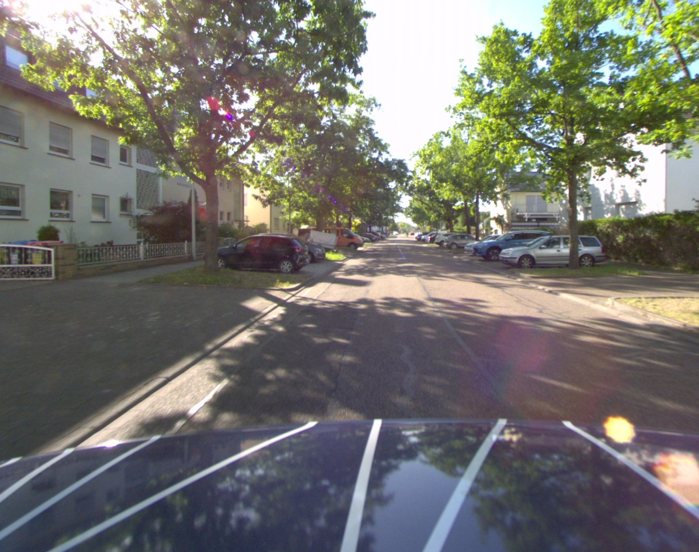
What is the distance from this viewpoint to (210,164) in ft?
37.7

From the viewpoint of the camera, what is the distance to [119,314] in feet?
25.9

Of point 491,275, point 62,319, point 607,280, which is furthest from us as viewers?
point 491,275

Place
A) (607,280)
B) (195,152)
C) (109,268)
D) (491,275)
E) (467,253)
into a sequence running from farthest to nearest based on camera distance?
(467,253), (491,275), (109,268), (607,280), (195,152)

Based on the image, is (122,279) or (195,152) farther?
(122,279)

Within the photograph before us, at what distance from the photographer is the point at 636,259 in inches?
600

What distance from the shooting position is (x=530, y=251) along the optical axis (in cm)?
1505

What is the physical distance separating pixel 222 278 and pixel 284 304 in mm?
3797

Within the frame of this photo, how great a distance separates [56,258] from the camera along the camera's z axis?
35.7 ft

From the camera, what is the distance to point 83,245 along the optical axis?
16.4m

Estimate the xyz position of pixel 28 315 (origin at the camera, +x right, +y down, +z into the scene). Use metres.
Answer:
(-6.03, 0.69, 7.65)

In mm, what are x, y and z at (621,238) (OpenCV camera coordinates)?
(12570, -1700, 15855)

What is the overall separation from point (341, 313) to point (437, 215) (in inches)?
1630

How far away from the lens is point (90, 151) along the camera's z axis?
58.6 ft

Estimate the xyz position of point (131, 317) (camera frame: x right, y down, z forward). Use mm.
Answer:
(-4165, 763, 7636)

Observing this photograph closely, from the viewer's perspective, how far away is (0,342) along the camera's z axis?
601 centimetres

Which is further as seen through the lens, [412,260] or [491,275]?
[412,260]

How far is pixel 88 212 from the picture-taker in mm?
17996

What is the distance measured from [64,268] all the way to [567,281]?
15426mm

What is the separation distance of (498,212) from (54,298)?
45488mm

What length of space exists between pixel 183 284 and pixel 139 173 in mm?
13716

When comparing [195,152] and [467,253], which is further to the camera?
[467,253]

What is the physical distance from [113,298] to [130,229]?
1328cm
